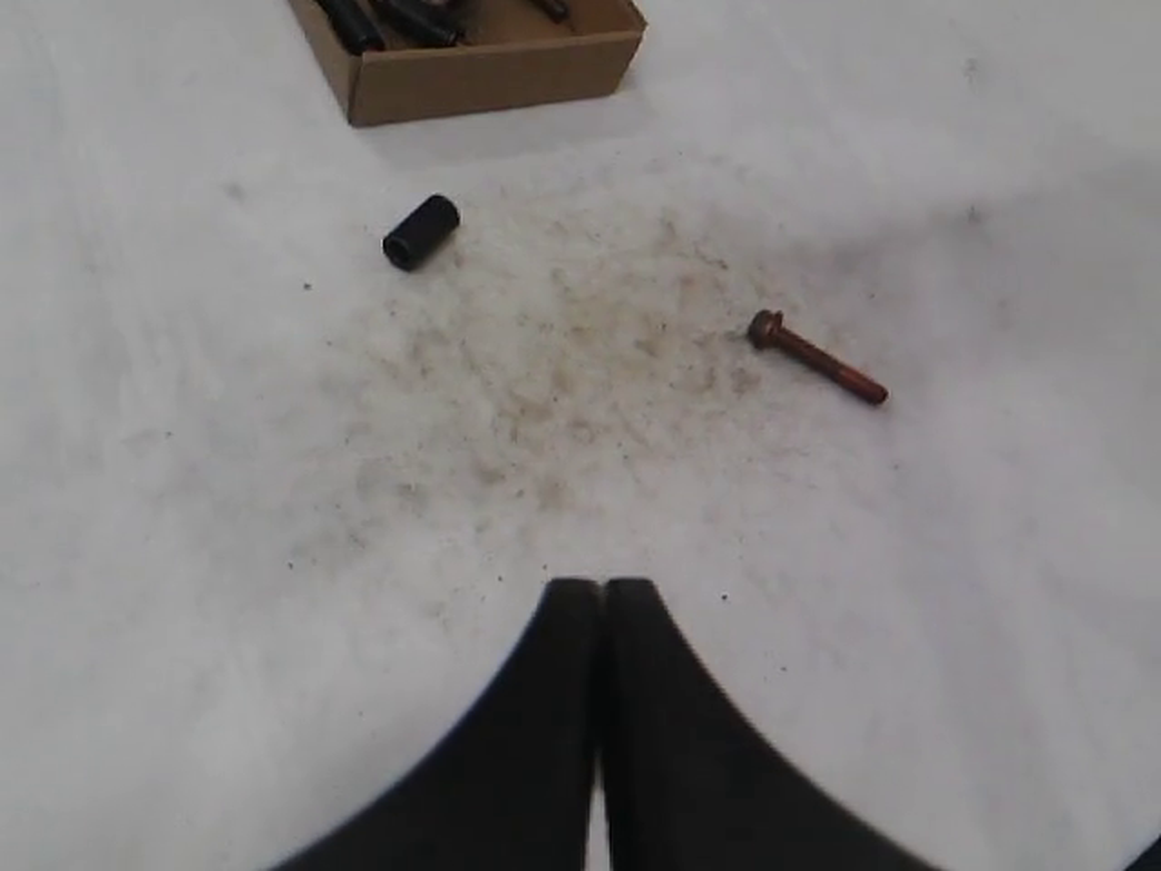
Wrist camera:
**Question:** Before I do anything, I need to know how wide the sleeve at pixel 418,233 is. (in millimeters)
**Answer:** 18 millimeters

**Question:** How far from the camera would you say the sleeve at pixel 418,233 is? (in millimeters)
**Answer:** 384 millimeters

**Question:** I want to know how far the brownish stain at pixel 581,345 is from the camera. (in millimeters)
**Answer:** 399 millimeters

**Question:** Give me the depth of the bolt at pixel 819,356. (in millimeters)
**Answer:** 428 millimeters

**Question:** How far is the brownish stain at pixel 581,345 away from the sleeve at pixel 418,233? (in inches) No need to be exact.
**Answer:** 3 inches

